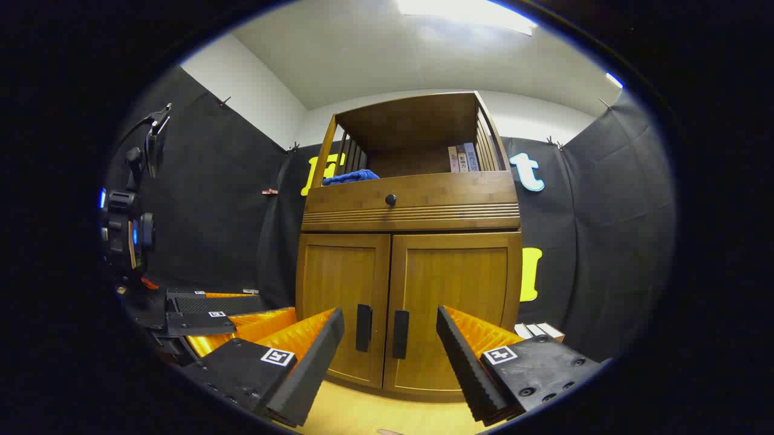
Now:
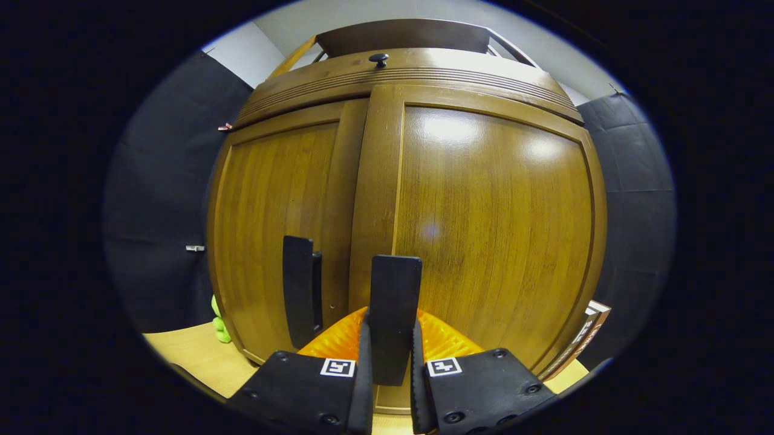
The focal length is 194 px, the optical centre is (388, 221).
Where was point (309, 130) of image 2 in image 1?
[360, 250]
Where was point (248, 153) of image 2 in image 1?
[323, 254]
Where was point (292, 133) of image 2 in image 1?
[350, 249]
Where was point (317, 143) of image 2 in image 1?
[365, 259]
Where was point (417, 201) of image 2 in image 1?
[411, 292]
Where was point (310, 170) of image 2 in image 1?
[364, 273]
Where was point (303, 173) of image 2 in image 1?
[360, 274]
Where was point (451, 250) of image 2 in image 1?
[424, 310]
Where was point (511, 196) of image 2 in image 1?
[452, 289]
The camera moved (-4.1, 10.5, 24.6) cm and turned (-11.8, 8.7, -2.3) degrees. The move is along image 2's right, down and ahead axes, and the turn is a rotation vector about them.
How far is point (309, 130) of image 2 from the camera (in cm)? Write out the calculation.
In image 1: (360, 250)
Lens distortion: too large to triangulate
Estimated depth ~ 19.4 cm
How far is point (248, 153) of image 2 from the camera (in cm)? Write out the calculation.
In image 1: (323, 254)
Lens distortion: too large to triangulate
Estimated depth ~ 21.1 cm
